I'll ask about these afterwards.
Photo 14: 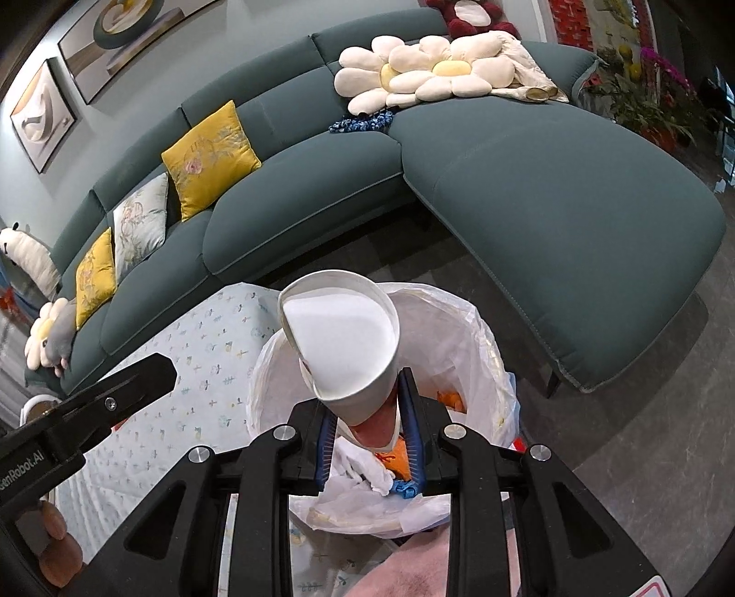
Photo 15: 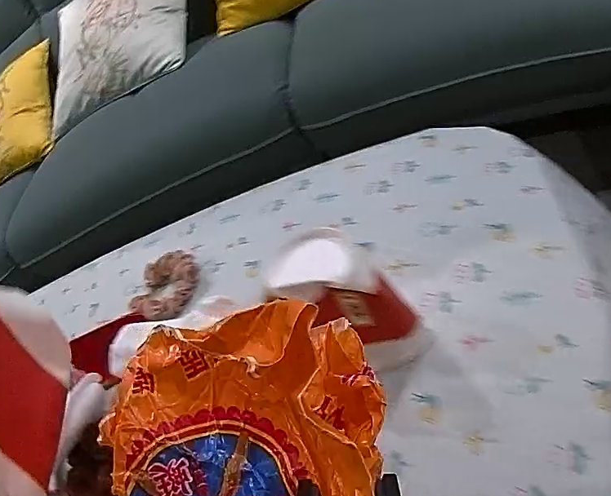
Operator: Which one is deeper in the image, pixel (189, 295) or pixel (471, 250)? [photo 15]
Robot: pixel (189, 295)
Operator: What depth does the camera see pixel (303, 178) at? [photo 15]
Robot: 18.5 in
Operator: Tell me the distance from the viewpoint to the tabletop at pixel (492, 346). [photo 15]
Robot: 10.7 in
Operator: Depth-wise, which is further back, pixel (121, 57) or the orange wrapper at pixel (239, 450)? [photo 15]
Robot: pixel (121, 57)
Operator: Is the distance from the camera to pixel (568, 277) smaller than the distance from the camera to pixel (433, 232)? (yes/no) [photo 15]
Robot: yes
